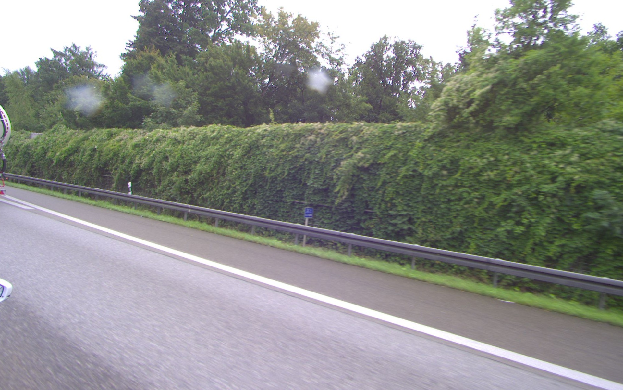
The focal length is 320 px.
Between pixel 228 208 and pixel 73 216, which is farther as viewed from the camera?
pixel 228 208

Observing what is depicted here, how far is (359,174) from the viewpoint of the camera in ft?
36.5

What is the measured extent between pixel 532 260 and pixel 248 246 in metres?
8.05

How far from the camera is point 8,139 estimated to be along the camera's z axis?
10.7 metres

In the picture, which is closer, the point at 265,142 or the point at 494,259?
the point at 494,259

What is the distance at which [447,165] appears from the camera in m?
9.79

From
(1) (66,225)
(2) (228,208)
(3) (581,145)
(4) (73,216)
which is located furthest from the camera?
(2) (228,208)

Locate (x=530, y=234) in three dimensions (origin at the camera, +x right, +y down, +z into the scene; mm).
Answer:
(5965, 810, 8784)

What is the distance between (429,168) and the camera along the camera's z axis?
1015cm

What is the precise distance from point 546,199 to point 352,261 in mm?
5341

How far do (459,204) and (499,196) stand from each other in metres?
1.09

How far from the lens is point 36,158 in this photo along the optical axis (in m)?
25.3

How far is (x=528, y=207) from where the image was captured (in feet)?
28.0

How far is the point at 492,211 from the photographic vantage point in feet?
30.3

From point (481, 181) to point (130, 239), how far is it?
986 cm

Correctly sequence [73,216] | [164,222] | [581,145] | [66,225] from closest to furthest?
[581,145], [66,225], [73,216], [164,222]

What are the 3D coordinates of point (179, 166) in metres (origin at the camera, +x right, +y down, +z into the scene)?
(-7.06, -1.90, 16.93)

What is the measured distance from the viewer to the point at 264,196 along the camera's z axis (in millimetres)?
13674

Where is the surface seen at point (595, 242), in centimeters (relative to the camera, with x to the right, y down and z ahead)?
(715, 94, 810)

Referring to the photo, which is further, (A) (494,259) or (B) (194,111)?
(B) (194,111)

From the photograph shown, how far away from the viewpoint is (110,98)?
72.6 feet

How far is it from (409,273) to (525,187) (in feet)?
12.9

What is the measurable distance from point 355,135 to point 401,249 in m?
4.84
